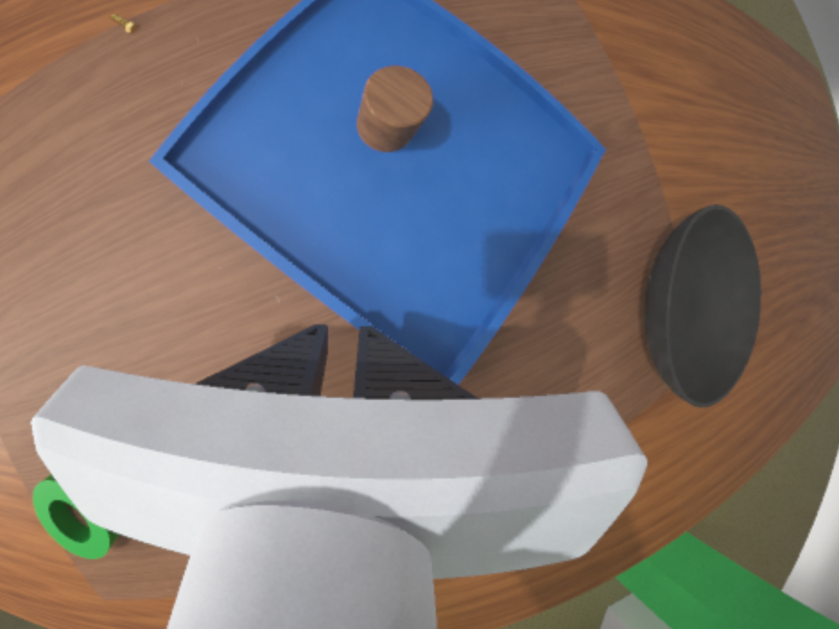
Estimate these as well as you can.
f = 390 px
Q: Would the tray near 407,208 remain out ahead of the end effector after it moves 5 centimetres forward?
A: yes
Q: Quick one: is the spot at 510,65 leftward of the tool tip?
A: no
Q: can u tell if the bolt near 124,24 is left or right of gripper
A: left
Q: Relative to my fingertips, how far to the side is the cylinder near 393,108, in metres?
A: 0.018 metres right
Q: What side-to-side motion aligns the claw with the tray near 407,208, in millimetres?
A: 27 millimetres right
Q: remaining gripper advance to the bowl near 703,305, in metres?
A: approximately 0.075 metres
